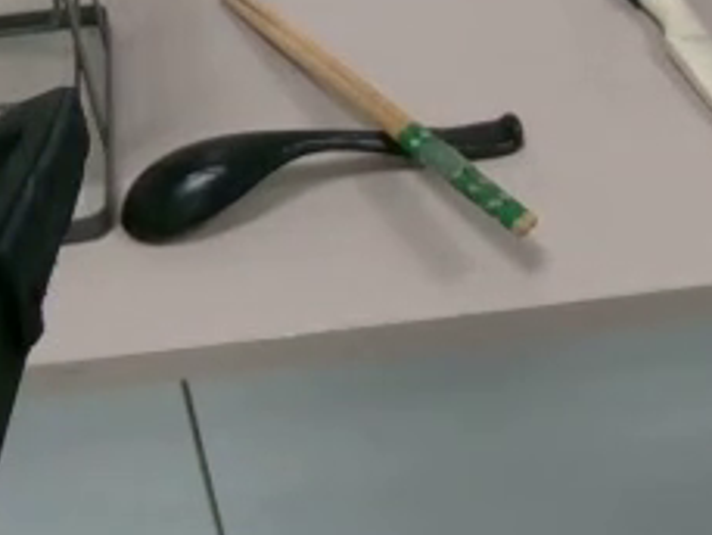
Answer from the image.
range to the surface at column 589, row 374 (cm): 41.6
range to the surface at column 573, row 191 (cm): 40.6
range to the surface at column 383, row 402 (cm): 41.4
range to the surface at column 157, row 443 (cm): 41.7
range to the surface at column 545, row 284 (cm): 37.2
